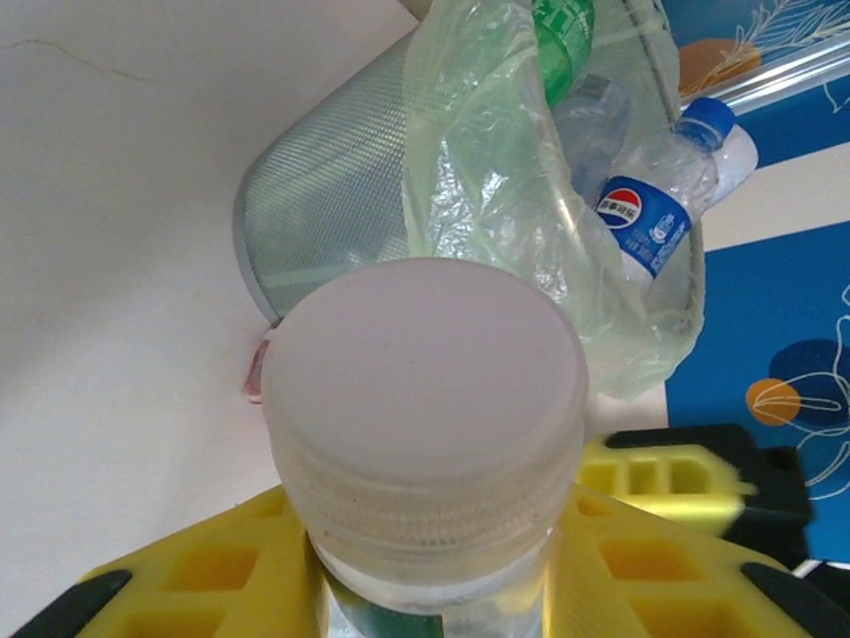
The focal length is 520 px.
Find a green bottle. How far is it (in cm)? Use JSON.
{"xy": [562, 20], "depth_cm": 27.4}
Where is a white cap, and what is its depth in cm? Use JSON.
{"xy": [426, 379], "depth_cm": 5.9}
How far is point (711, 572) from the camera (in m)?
0.062
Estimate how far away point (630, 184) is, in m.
0.307
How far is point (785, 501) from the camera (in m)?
0.146
